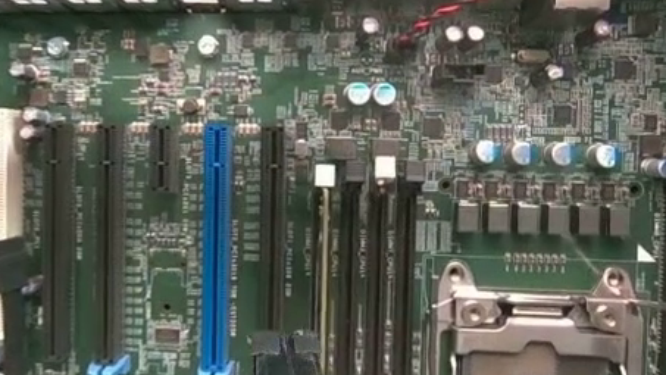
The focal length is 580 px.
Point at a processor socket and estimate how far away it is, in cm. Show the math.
Location: (549, 361)
Edges: (433, 358), (643, 368)
Apparent span = √((643 - 433)² + (368 - 358)²) = 210 px
Physical span ≈ 7.4 cm
Depth = focal length × physical span / apparent span = 580 × 7.4 / 210 = 20.4 cm
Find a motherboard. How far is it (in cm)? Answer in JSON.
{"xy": [441, 205], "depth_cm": 21.2}
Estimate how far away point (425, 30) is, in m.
0.193
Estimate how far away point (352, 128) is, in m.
0.215
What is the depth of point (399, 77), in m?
0.213
